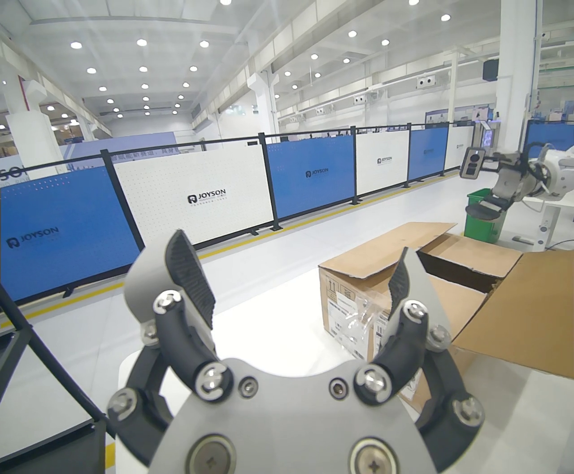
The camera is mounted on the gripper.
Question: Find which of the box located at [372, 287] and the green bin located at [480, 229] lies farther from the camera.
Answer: green bin

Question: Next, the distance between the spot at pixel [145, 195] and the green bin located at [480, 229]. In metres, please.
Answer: 3.03

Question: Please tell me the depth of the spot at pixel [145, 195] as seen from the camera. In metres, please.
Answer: 1.95

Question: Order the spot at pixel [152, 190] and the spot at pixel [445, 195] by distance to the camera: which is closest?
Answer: spot at pixel [152, 190]

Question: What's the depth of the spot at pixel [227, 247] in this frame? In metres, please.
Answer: 2.47

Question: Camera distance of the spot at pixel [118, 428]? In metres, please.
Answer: 0.06

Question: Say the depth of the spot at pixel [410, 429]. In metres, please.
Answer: 0.05

